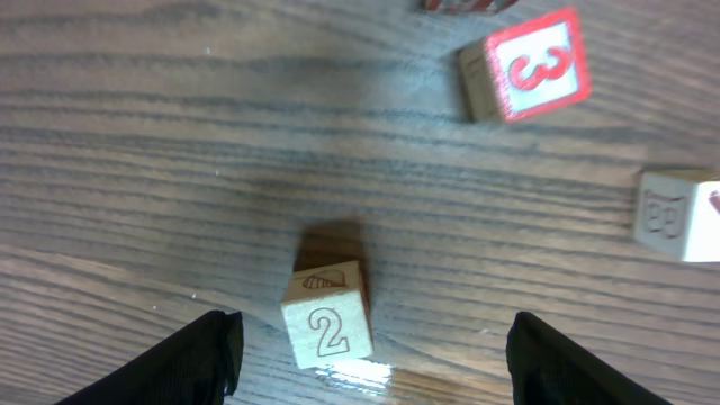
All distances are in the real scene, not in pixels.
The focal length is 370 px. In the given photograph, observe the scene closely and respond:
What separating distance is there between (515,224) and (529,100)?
61 mm

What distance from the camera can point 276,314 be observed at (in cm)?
17.0

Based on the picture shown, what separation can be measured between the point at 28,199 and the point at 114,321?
0.212ft

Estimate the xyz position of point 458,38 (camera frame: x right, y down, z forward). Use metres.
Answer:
(0.039, -0.066, 0.145)

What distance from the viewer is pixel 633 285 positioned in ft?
0.56

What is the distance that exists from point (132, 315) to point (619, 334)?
0.23 m

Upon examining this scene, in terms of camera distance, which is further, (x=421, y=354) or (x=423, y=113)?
(x=421, y=354)

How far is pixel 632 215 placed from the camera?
162mm

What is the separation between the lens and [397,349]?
0.572ft

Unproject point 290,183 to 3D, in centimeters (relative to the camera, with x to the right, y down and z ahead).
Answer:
(-3.0, -0.8, 15.7)

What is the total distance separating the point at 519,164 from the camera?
0.16 meters

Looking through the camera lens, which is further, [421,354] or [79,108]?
[421,354]

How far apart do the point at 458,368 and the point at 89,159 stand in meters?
0.19

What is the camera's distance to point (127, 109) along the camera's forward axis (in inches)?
5.86

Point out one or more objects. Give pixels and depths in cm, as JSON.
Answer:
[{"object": "skewed numbered cube", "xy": [325, 325], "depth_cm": 13.8}]

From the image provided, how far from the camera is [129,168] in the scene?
0.505ft

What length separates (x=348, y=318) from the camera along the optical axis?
138 mm
